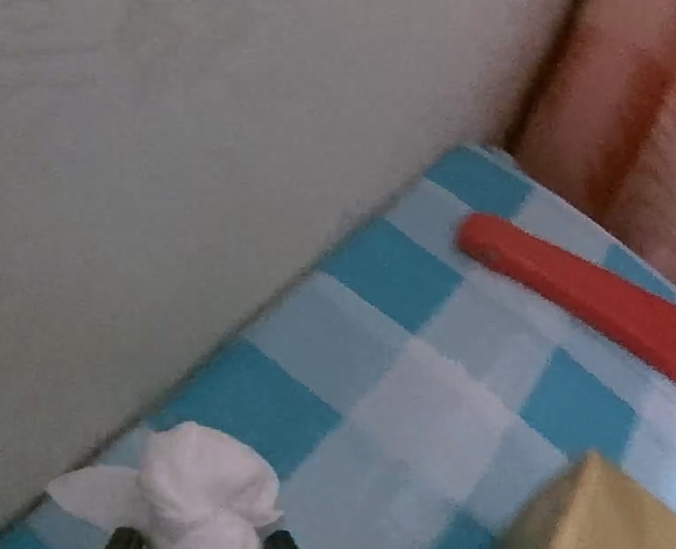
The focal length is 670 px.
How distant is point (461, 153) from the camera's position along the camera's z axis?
425mm

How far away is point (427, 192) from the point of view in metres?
0.38

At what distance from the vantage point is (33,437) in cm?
17.0

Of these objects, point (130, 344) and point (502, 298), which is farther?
point (502, 298)

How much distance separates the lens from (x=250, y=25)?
15.2 cm

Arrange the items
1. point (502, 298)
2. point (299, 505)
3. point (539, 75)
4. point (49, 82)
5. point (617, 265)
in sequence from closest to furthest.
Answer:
point (49, 82) → point (299, 505) → point (502, 298) → point (617, 265) → point (539, 75)

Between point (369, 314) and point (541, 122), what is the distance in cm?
33.5

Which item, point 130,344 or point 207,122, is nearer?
point 207,122

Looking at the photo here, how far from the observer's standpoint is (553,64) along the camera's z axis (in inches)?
20.82

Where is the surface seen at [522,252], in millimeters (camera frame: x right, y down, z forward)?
(100, -14, 353)

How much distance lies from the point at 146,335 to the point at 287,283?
9.7cm

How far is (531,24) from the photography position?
0.41 meters

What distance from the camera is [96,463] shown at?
0.699 feet

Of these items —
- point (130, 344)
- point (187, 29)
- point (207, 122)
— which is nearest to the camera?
point (187, 29)

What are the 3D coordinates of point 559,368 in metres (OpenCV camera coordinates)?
(0.111, 0.043, 0.317)

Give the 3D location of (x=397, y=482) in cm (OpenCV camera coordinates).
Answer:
(2.4, 7.8, 24.6)

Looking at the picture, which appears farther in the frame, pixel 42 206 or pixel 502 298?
pixel 502 298

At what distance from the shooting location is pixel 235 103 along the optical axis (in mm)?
168

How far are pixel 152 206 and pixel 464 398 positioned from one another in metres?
0.17

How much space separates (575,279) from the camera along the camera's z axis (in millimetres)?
352

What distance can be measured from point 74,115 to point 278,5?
6.5 cm

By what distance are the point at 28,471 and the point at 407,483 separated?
0.460ft

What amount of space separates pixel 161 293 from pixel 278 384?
85 millimetres
